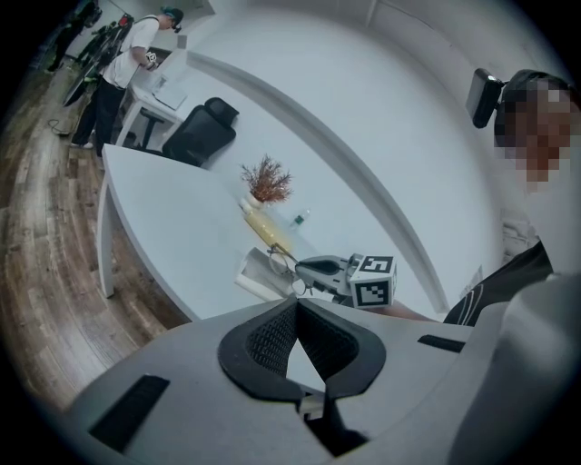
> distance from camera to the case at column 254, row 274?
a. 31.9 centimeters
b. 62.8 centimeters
a. 31.9 centimeters
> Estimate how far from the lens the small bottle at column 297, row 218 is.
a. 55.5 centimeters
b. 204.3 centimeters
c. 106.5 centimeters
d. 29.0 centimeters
c. 106.5 centimeters
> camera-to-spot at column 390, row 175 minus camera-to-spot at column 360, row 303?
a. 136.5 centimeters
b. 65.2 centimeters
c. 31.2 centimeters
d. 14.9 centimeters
b. 65.2 centimeters
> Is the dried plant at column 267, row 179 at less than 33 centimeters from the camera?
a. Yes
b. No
b. No
